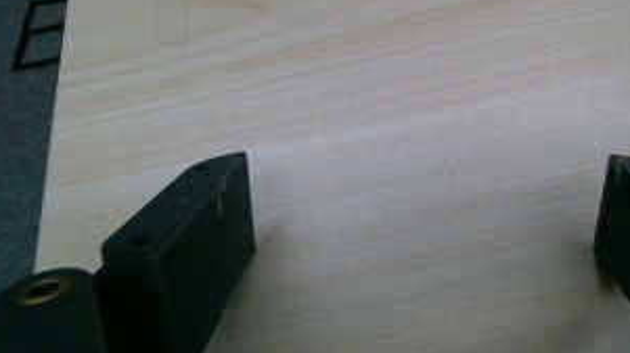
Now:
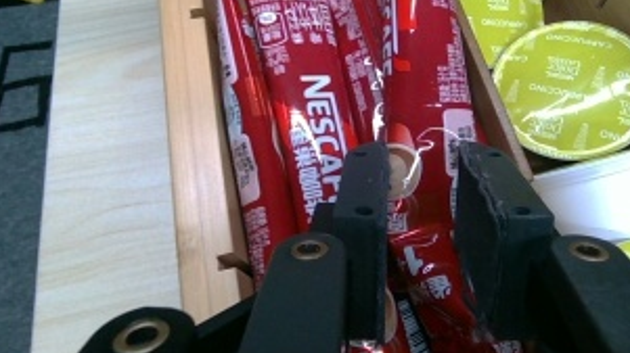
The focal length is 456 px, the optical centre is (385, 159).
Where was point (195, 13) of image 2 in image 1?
out of view
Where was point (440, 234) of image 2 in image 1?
moved
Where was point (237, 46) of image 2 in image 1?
out of view
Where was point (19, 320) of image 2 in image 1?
[40, 224]
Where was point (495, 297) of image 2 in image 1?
on the gripper
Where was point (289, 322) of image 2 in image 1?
on the gripper
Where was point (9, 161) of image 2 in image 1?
[33, 93]
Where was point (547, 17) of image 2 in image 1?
out of view
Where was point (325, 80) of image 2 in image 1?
out of view
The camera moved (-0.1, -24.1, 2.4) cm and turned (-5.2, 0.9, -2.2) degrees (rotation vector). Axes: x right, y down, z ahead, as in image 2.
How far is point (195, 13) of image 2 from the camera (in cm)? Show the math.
Match in image 1: out of view, so can't triangulate
Depth ≈ 12.6 cm
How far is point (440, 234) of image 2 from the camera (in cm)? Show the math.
Match in image 1: it moved, so can't triangulate
Depth ≈ 9.5 cm
